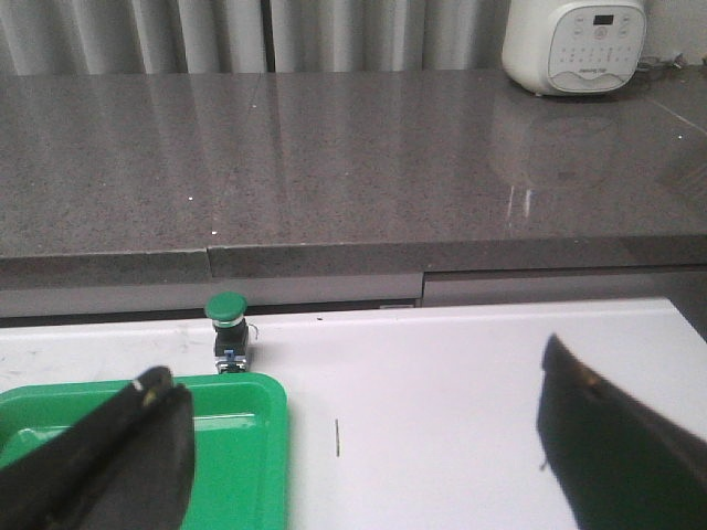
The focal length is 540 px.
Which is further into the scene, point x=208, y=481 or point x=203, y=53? Comparing how far point x=208, y=481 and point x=203, y=53 are from the camera, the farther is point x=203, y=53.
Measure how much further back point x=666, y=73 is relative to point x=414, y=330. The extra depth of point x=666, y=73 over point x=414, y=330 is 48.9 cm.
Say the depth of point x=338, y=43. The estimated depth of point x=338, y=43 from the camera is 107.0 cm.
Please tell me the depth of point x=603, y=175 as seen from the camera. The estimated depth of point x=603, y=175 from the camera is 69.5 cm.
